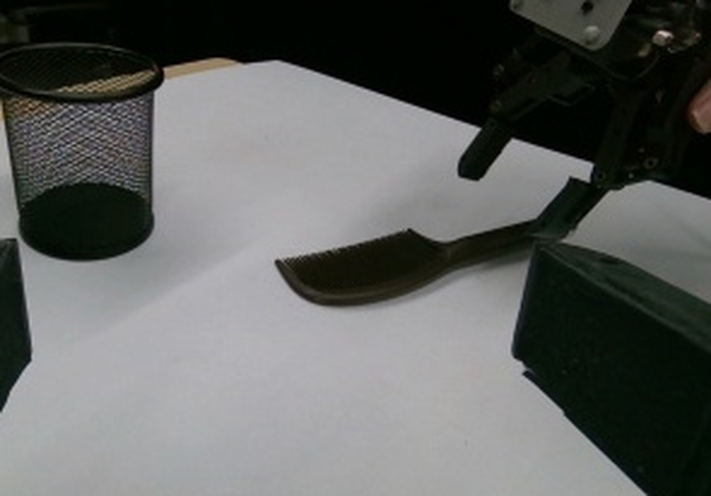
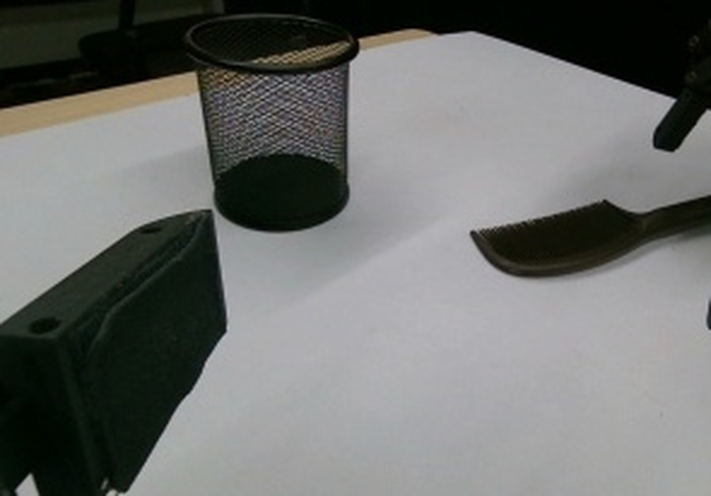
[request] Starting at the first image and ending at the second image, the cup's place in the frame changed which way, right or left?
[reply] Right.
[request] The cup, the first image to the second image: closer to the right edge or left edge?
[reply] Right edge.
